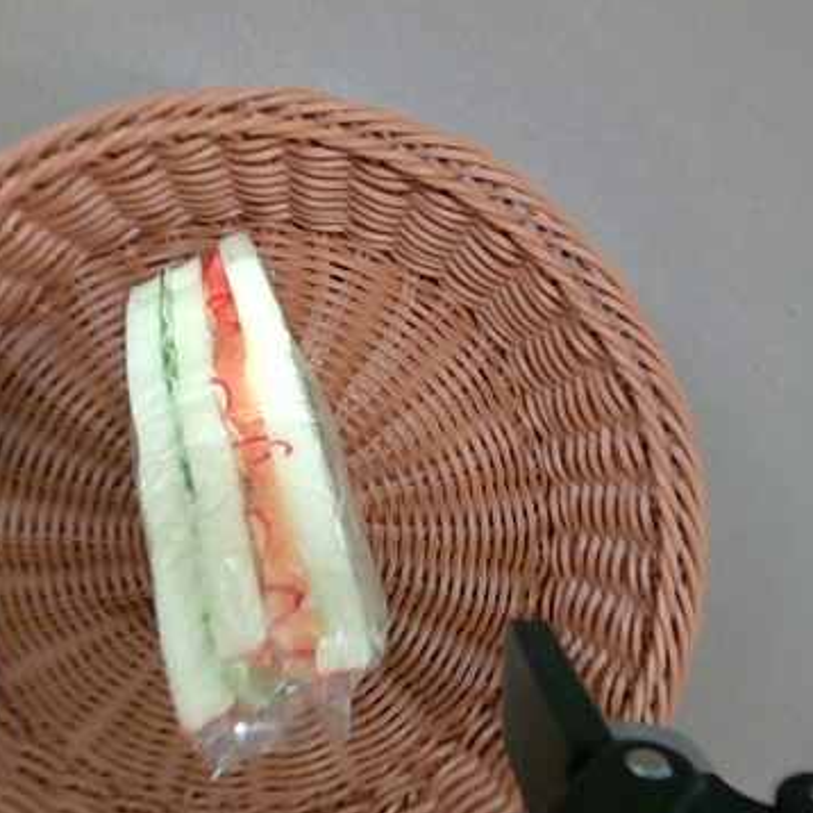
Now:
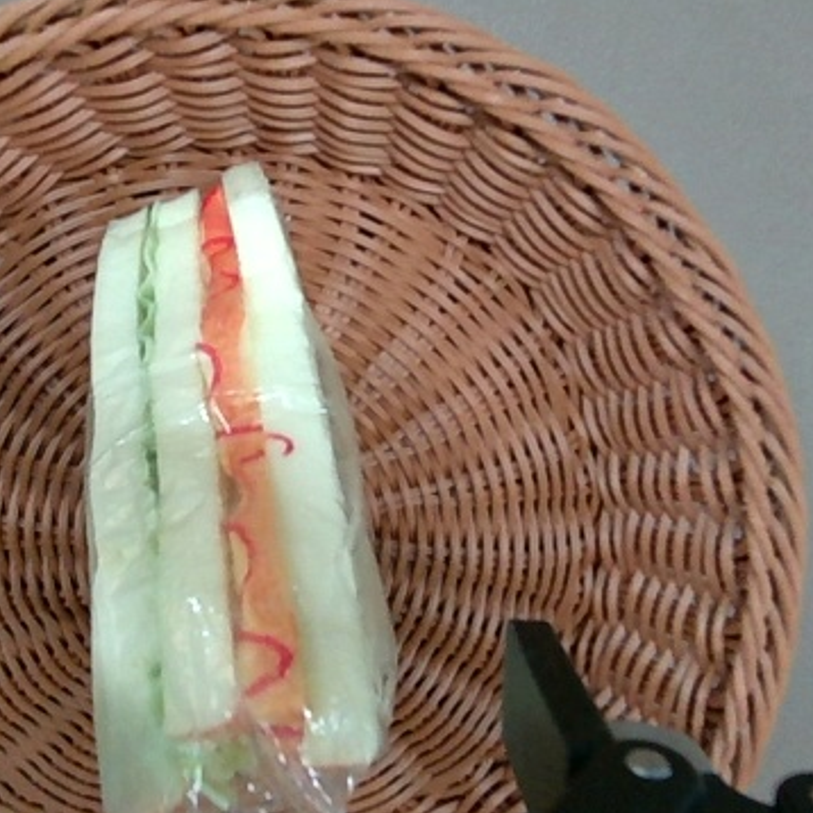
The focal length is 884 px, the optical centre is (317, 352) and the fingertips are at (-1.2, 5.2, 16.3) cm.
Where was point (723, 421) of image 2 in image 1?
[629, 403]
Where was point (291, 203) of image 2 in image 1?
[274, 259]
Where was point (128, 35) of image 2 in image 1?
[138, 146]
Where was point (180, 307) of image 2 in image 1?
[195, 351]
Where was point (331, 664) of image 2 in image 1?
[332, 599]
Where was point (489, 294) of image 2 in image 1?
[440, 318]
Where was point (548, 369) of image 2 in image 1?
[494, 374]
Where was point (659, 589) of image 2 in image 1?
[599, 545]
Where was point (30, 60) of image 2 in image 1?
[64, 171]
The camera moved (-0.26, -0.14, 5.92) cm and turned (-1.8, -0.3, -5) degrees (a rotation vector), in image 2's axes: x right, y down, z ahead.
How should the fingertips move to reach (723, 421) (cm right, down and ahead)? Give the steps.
Match in image 1: (629, 403)
Lens distortion: small
With the camera's turn undone = (629, 403) rotated by (1.8, 0.3, 5) degrees = (629, 402)
Shift in x = 629 - 723 = -94 px
Pixels from centre = 629 - 317 = 312 px
Depth = (focal length · move right - pixels from centre · move ahead) / shift = (884 · (-0.26) - 312 · 5.92) / (-94) = (-229.84 - 1847.04) / (-94) = -2076.88 / (-94) = 22.1 cm
Right of the camera = (x - centre x) · depth / focal length = (723 - 317) · 22.1 / 884 = 10.2 cm
Down from the camera = (y - centre y) · depth / focal length = (421 - 352) · 22.1 / 884 = 1.7 cm
Offset = (right, down, depth) - fingertips = (10.2, 1.7, 22.1) - (-1.2, 5.2, 16.3) = (11.4, -3.5, 5.8) cm
Between the fingers? no
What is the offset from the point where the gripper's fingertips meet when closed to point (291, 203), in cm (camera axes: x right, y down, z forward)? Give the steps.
Match in image 1: (274, 259)
Lens distortion: small
With the camera's turn undone = (274, 259) rotated by (1.8, 0.3, 5) degrees = (288, 228)
Shift in y = 228 - 203 = 25 px
Pixels from centre = 228 - 352 = -124 px
Depth = (focal length · move down - pixels from centre · move ahead) / shift = (884 · (-0.14) - (-124) · 5.92) / 25 = (-123.76 - (-734.08)) / 25 = 610.32 / 25 = 24.4 cm
Right of the camera = (x - centre x) · depth / focal length = (291 - 317) · 24.4 / 884 = -0.7 cm
Down from the camera = (y - centre y) · depth / focal length = (203 - 352) · 24.4 / 884 = -4.1 cm
Offset = (right, down, depth) - fingertips = (-0.7, -4.1, 24.4) - (-1.2, 5.2, 16.3) = (0.5, -9.3, 8.1) cm
Between the fingers? no
